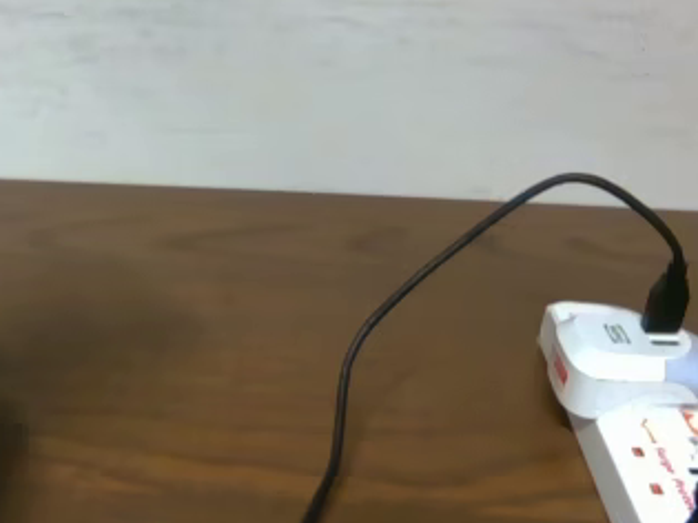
What's the camera's distance to pixel (160, 198)? Answer in a sentence. -> The depth is 598 mm.
What's the camera's distance to pixel (209, 486)? Answer in a sentence. -> The depth is 319 mm.
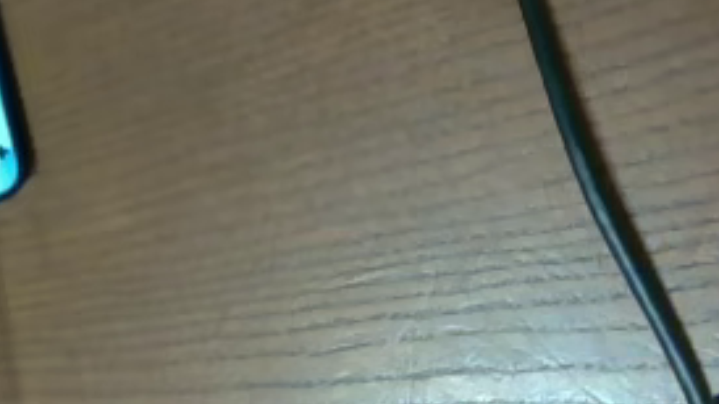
What's the camera's distance to pixel (670, 323)? Answer in a sentence. -> The depth is 199 mm.
What's the camera's distance to pixel (1, 268)? Answer in a sentence. -> The depth is 250 mm.
